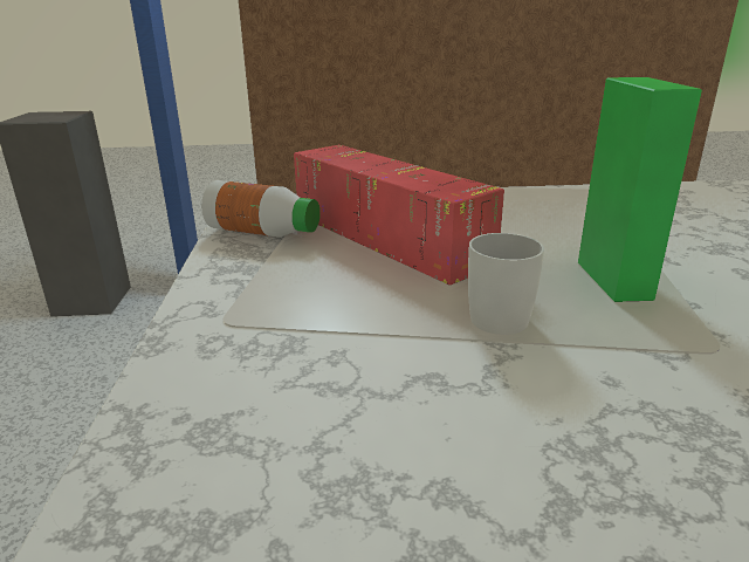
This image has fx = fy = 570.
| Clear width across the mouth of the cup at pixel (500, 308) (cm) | 4.4 centimeters |
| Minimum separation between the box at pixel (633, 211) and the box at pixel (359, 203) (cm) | 6.6 centimeters |
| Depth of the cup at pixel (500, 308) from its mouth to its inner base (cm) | 4.8 centimeters |
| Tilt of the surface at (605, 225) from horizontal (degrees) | 90° |
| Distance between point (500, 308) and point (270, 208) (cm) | 23.7 centimeters |
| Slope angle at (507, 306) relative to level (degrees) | 85° |
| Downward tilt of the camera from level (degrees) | 25° |
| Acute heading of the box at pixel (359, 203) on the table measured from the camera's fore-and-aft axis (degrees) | 39° |
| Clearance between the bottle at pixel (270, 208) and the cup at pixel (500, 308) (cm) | 17.7 centimeters |
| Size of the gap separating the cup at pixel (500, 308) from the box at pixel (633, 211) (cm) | 6.6 centimeters |
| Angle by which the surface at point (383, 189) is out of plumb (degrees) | 1° |
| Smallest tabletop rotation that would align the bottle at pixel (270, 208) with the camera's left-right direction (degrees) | 21° |
